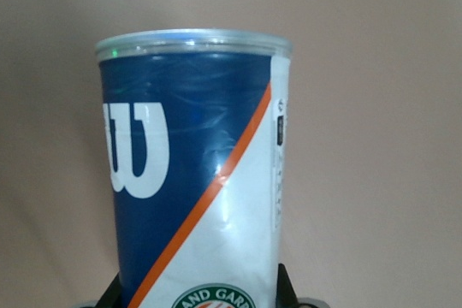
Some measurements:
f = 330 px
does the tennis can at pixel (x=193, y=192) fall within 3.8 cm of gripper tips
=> No.
